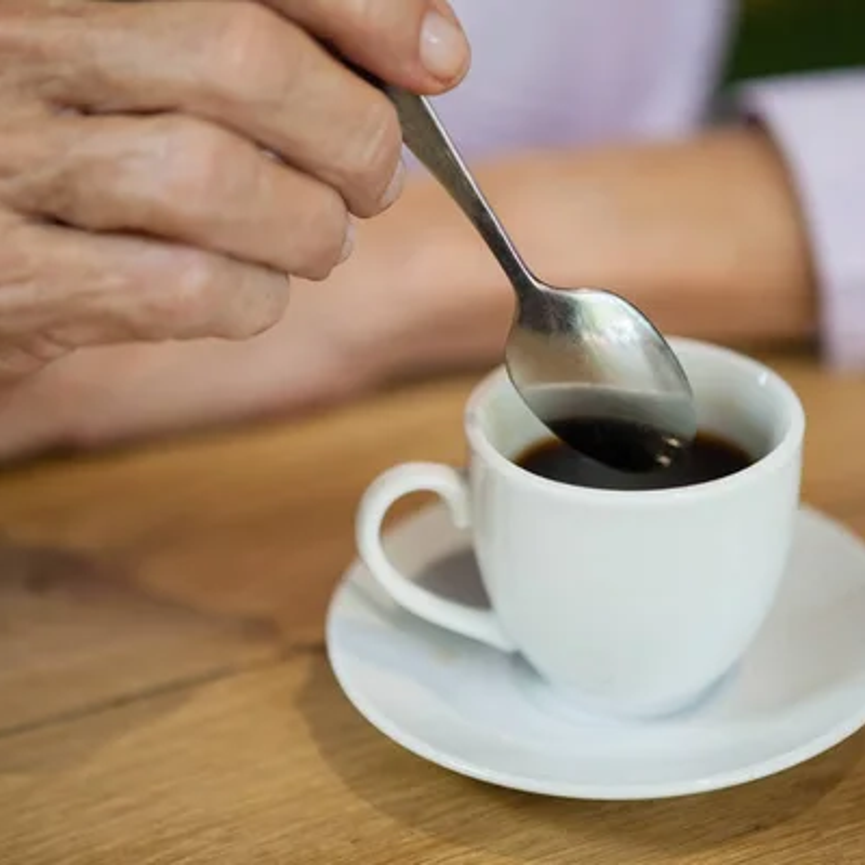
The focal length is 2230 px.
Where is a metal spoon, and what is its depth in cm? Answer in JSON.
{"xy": [571, 336], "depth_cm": 46.0}
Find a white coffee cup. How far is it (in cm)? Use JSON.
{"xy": [613, 548], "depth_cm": 42.6}
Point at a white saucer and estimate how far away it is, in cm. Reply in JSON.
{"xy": [617, 757], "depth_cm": 44.2}
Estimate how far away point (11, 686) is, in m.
0.479
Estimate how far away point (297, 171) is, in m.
0.436
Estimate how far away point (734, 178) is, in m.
0.612
